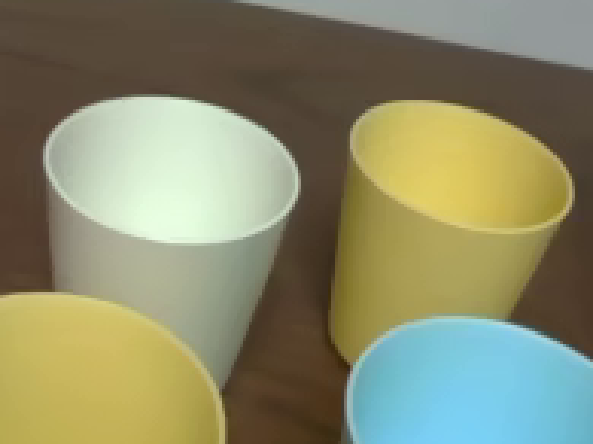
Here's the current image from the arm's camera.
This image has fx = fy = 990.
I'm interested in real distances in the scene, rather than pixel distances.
**Question:** How far do you reckon the point at (339, 68) is from the point at (545, 381)? A rough figure will do.
**Answer:** ~318 mm

**Question:** depth check: the point at (405, 296) beyond the point at (357, 384)?
**Answer:** yep

**Question:** What's the distance between the point at (296, 320) and the point at (34, 56)? A rough figure will do.
**Answer:** ~223 mm

**Question:** Give me the depth of the point at (378, 311). A rough figure will do.
**Answer:** ~332 mm

